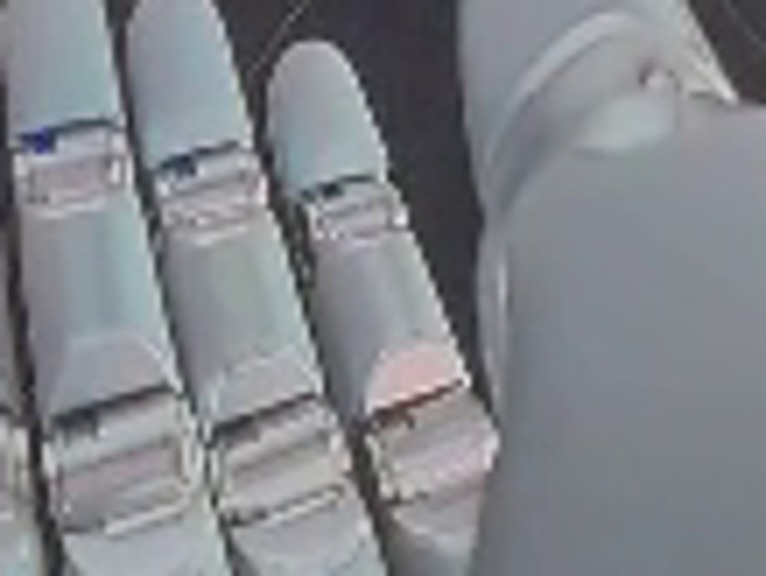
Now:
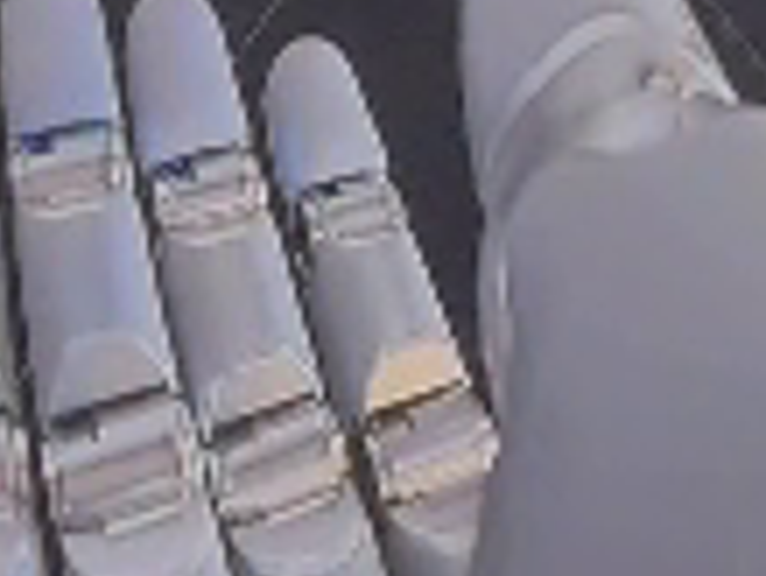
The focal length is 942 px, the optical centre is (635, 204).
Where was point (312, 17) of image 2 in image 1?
[321, 18]
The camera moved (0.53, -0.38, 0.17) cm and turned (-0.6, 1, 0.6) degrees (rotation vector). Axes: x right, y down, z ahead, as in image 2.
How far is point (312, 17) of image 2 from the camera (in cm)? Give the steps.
Match in image 1: (321, 18)
Lens distortion: too large to triangulate
Depth by eye ≈ 77.4 cm
